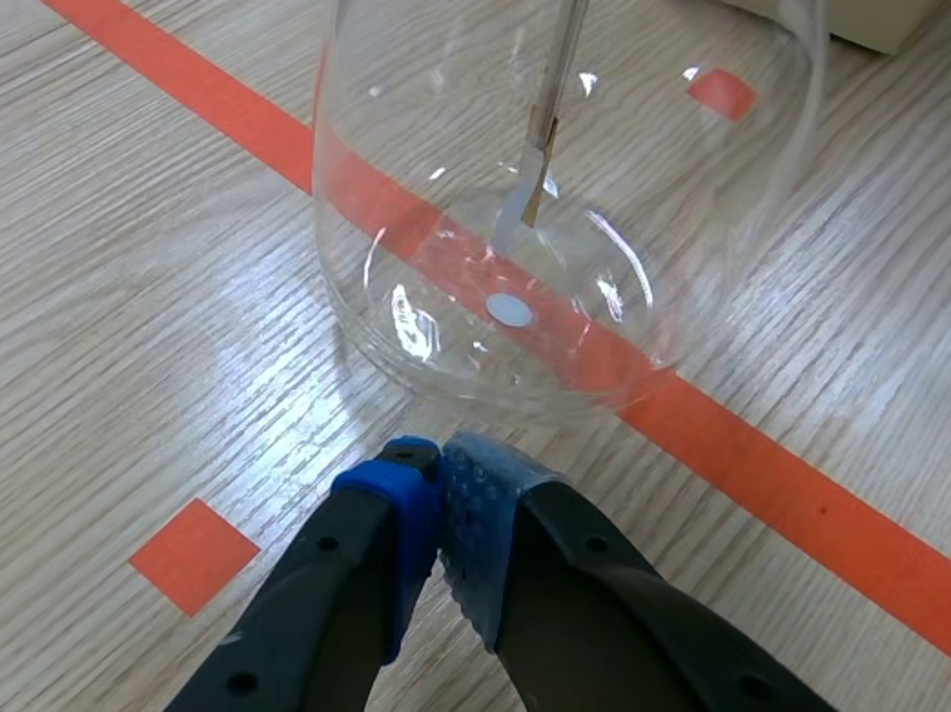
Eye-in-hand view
What's the actual width across the small orange tape square at (194, 554)? A rough figure will do. -> About 19 mm across.
From this vantage point, how far off is the thin rod at (560, 81)? A rough figure will do. -> I'd estimate 130 mm.
Can you estimate how far the thin rod at (560, 81) is from the small orange tape square at (194, 554)? A rough figure will do. -> About 118 mm apart.
What's the depth to the small orange tape square at (194, 554)? A rough figure will do. -> The small orange tape square at (194, 554) sits about 152 mm away.
